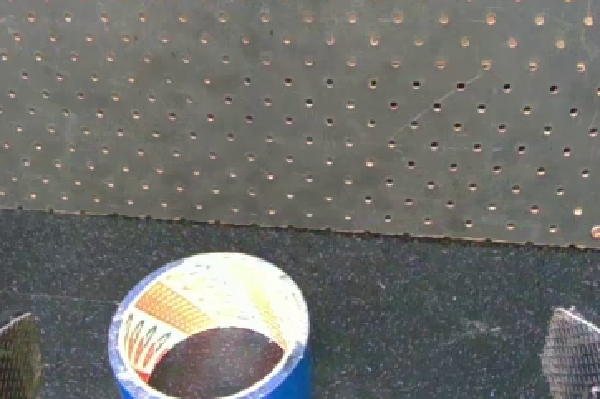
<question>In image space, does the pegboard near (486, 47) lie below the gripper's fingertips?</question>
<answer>No.</answer>
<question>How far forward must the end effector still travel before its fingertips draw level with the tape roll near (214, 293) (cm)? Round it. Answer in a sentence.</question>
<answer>The tape roll near (214, 293) is 14 centimeters ahead.</answer>
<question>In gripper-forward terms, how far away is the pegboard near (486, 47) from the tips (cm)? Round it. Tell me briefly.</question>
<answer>22 centimeters forward.</answer>
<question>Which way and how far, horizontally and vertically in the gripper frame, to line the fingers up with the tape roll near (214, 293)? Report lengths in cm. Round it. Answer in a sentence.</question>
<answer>The gripper should go 4 centimeters to the left and 12 centimeters down.</answer>
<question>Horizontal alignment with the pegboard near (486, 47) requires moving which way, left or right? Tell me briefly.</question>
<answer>right</answer>
